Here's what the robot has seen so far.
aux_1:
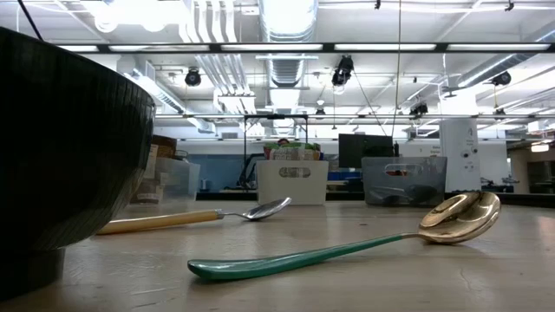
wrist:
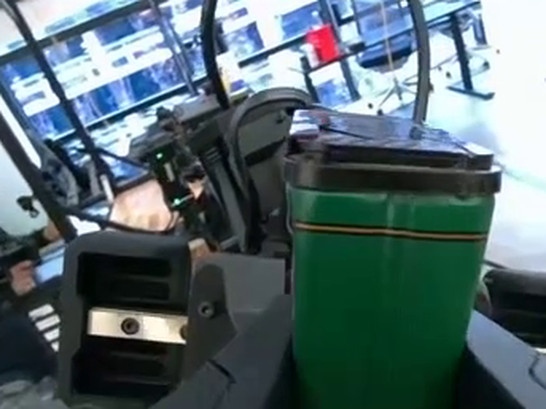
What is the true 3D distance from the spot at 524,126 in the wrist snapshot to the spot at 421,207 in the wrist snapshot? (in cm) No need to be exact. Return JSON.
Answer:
{"value_cm": 393}
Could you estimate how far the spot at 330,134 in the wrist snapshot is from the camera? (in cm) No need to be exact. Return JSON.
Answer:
{"value_cm": 8}
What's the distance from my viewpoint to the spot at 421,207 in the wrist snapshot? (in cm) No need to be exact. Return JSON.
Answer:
{"value_cm": 7}
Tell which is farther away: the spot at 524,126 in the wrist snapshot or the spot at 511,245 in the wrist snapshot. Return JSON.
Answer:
{"value": "spot at 524,126 in the wrist snapshot"}
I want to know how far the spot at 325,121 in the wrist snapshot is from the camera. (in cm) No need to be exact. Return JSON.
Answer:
{"value_cm": 9}
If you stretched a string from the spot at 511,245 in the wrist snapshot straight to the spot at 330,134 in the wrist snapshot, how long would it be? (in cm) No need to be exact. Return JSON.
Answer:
{"value_cm": 259}
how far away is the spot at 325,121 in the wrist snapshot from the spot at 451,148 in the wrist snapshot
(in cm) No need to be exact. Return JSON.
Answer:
{"value_cm": 3}
